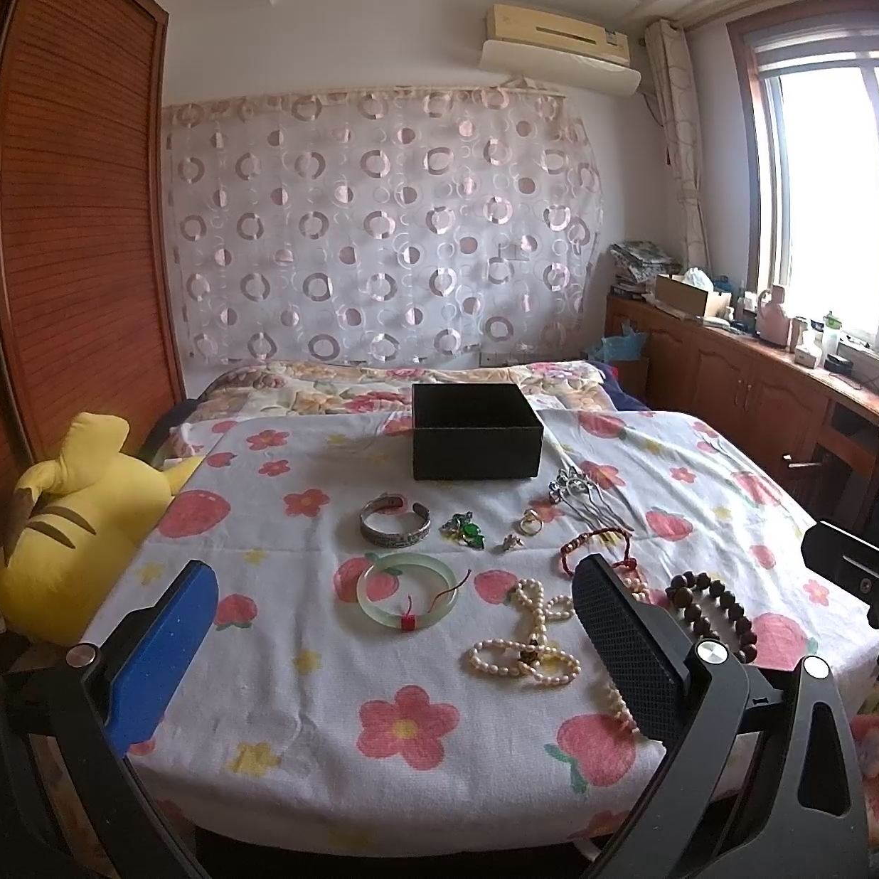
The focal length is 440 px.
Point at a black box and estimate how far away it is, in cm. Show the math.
Location: (469, 431)
Endpoints: (413, 431), (542, 431)
Apparent size = 542 - 413 = 129 px
Real size ~ 12.4 cm
Distance from the camera = focal length * real size / apparent size = 440 * 12.4 / 129 = 42.3 cm
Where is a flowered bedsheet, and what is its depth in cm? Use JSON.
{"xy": [315, 726], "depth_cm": 20.0}
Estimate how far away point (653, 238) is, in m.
2.033
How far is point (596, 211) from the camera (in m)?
1.951
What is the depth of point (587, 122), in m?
1.742
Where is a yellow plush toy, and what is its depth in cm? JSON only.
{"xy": [62, 556], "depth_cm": 42.9}
